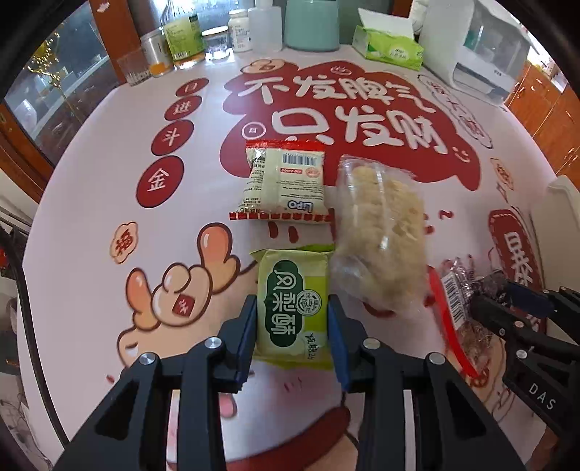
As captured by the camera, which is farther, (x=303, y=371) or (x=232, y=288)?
(x=232, y=288)

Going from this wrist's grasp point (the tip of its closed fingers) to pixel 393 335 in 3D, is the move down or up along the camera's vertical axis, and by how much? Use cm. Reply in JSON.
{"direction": "down", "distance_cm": 2.5}

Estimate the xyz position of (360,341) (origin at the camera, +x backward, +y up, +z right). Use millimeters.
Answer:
(-74, -36, 27)

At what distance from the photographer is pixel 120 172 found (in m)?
0.191

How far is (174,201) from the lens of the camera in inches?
6.73

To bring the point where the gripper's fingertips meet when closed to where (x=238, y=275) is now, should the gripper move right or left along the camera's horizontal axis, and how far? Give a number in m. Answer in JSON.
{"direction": "left", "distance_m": 0.033}

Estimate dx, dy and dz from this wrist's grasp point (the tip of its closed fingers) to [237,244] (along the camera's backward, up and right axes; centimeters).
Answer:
(-2.4, 3.6, -3.6)

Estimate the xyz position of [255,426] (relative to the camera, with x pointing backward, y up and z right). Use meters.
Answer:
(-0.107, -0.116, -0.021)

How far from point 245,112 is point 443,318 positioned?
0.274 m

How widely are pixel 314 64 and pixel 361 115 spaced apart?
6.63 inches

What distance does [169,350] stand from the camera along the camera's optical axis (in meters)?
0.126

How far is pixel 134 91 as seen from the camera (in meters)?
0.286

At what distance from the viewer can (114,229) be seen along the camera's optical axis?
6.41 inches

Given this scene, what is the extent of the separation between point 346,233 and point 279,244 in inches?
2.06

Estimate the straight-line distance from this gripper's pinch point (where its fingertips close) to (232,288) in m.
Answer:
0.039

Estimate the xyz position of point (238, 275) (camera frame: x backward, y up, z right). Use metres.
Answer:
(-0.146, -0.020, -0.034)

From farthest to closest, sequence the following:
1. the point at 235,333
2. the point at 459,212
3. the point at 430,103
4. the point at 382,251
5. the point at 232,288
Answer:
the point at 430,103 → the point at 459,212 → the point at 232,288 → the point at 382,251 → the point at 235,333

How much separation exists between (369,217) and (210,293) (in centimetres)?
11.1

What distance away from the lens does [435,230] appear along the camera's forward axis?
15.7 cm

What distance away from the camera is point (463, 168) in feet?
0.616

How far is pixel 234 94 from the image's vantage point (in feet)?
0.774

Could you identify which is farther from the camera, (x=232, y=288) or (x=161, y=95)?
(x=161, y=95)

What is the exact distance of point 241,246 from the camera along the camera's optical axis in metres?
0.154

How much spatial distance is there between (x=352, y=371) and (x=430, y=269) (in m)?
0.120

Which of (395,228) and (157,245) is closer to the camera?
(395,228)

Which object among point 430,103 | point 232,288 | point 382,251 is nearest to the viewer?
point 382,251

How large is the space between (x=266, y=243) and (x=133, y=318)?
0.119 meters
